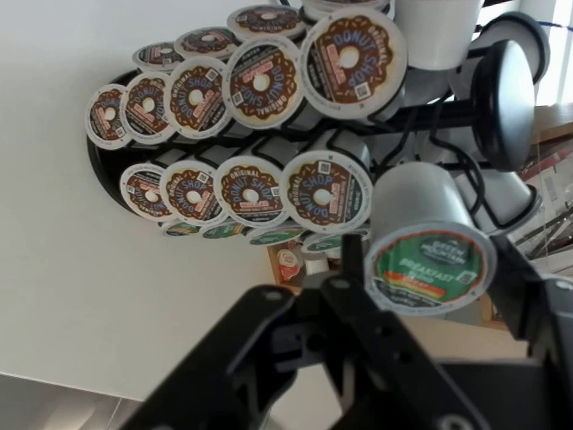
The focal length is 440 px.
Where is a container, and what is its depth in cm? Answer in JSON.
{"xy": [432, 255], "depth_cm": 14.5}
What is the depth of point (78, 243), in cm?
37.4
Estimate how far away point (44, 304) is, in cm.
35.6
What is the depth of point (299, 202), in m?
0.231
